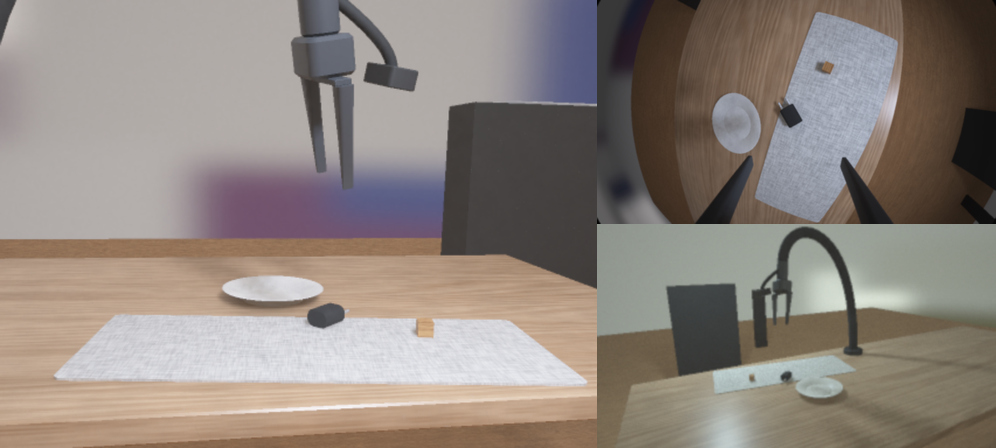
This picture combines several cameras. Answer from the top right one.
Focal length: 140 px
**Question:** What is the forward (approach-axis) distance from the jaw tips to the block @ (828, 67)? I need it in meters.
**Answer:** 0.184 meters or so.

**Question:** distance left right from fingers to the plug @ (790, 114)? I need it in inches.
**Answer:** Roughly 0.6 inches to the left for the plug @ (790, 114).

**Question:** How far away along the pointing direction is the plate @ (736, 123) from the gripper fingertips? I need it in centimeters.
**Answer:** Roughly 21.5 centimeters.

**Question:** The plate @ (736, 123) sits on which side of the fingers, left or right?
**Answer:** The plate @ (736, 123)? left.

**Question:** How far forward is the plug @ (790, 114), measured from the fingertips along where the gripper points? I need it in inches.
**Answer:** Roughly 6.8 inches ahead of the tips.

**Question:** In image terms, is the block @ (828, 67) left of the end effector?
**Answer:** No.

